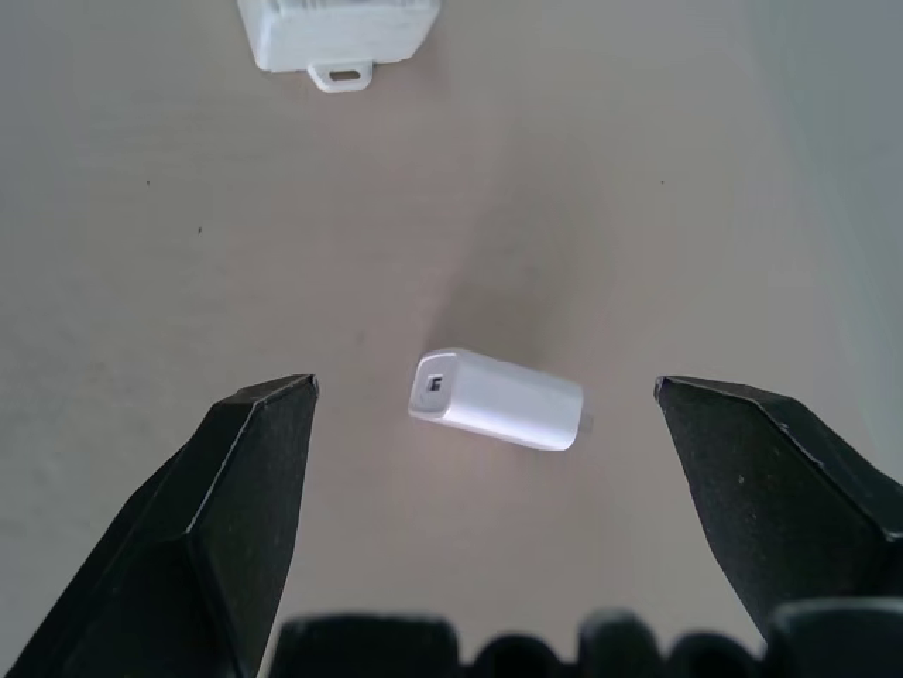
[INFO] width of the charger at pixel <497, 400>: 0.025 meters
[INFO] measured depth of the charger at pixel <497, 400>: 0.183 meters
